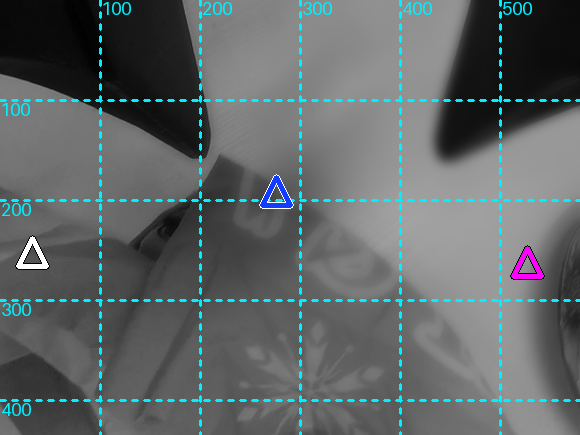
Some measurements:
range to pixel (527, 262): 26 cm
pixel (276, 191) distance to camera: 21 cm
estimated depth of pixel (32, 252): 20 cm
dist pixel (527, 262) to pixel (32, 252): 28 cm
